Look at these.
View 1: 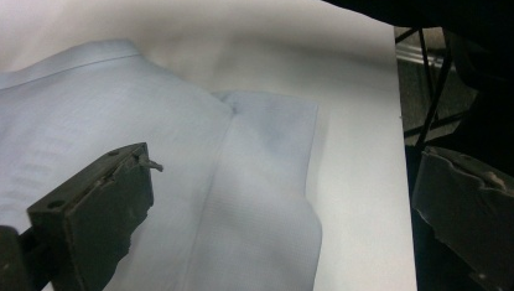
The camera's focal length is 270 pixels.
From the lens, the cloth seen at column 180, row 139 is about 0.19 metres away.
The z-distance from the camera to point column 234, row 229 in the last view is 0.17 metres.
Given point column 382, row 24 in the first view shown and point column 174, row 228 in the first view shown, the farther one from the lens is point column 382, row 24 in the first view shown.
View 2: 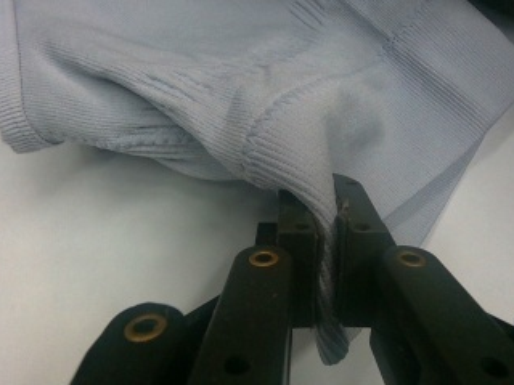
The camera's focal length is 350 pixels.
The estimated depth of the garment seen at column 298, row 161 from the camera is 0.09 metres.
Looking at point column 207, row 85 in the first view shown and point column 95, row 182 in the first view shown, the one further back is point column 207, row 85 in the first view shown.
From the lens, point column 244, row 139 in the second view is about 0.10 metres away.
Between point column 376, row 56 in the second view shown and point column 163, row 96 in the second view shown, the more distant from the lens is point column 376, row 56 in the second view shown.
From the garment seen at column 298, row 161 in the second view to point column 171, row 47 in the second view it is 0.08 metres.
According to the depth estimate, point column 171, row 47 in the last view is 0.14 metres from the camera.
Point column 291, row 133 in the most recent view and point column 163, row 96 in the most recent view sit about 0.04 metres from each other.
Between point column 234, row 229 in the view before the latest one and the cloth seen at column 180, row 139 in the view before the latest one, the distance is 0.08 metres.
